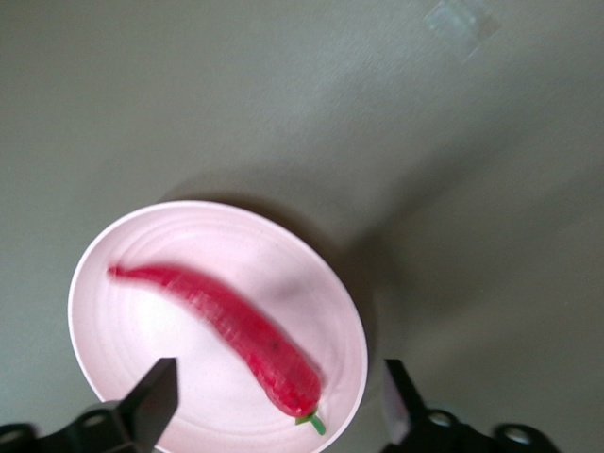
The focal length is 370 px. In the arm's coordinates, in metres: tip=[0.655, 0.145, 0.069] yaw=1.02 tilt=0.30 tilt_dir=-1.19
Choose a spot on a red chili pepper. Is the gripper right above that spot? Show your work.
Red chili pepper: at (284, 373)
Going straight down, the gripper lands at: (308, 294)
Offset right in the picture ≈ -0.011 m
Offset up in the picture ≈ -0.043 m
Picture right, in the arm's axes = (cos(yaw), sin(yaw)) = (cos(1.02), sin(1.02)) = (0.523, 0.852)
Picture up, in the arm's axes = (-sin(yaw), cos(yaw)) = (-0.852, 0.523)
Move = offset right × picture right + offset up × picture up = -0.011 × (0.523, 0.852) + (-0.043) × (-0.852, 0.523) = (0.031, -0.032) m
Target = tip + move = (0.655, 0.145) + (0.031, -0.032) = (0.686, 0.113) m
Length of the move = √(0.031² + (-0.032)²) = 0.045 m
Lined up (within 0.02 m)? 0.045 ≥ 0.02, so no
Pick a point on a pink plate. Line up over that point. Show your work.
Pink plate: at (125, 326)
Going straight down, the gripper lands at: (308, 294)
Offset right in the picture ≈ -0.131 m
Offset up in the picture ≈ -0.032 m
Picture right, in the arm's axes = (cos(yaw), sin(yaw)) = (cos(1.02), sin(1.02)) = (0.523, 0.852)
Picture up, in the arm's axes = (-sin(yaw), cos(yaw)) = (-0.852, 0.523)
Move = offset right × picture right + offset up × picture up = -0.131 × (0.523, 0.852) + (-0.032) × (-0.852, 0.523) = (-0.041, -0.128) m
Target = tip + move = (0.655, 0.145) + (-0.041, -0.128) = (0.614, 0.017) m
Length of the move = √((-0.041)² + (-0.128)²) = 0.134 m
Lined up before moving (within 0.02 m)? 0.134 ≥ 0.02, so no
